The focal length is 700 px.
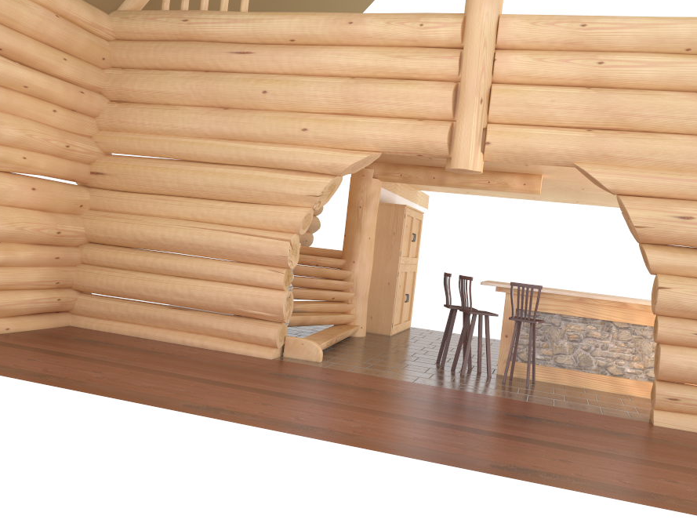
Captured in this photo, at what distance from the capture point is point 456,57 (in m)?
8.32

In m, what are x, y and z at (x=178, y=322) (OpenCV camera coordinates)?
(-2.27, 0.82, 9.28)

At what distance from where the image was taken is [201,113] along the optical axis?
9228 millimetres

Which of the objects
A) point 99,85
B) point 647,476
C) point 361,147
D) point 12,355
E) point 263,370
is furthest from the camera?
point 99,85

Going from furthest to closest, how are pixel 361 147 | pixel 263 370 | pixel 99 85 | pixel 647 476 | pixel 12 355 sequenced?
pixel 99 85
pixel 361 147
pixel 263 370
pixel 12 355
pixel 647 476

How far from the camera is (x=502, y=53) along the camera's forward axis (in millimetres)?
8206

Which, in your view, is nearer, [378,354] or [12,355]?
[12,355]

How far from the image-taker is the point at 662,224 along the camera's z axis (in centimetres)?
758

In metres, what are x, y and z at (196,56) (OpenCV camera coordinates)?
(-2.05, -2.76, 9.30)

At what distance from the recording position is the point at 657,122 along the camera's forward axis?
7.70m

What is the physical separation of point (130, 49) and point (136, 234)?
2601 millimetres

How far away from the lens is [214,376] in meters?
7.42

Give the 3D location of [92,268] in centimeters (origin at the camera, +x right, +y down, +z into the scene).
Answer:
(-358, 10, 970)

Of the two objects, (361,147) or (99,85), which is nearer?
(361,147)

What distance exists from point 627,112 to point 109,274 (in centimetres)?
692

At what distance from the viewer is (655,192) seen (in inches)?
304

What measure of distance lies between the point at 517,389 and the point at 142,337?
4959 mm

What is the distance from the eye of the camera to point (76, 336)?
29.1ft

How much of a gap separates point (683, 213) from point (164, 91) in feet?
21.8

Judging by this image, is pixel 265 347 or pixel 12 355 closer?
pixel 12 355

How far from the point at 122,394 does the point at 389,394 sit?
110 inches

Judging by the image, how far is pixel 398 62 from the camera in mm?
8524

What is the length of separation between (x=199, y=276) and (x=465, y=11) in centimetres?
482
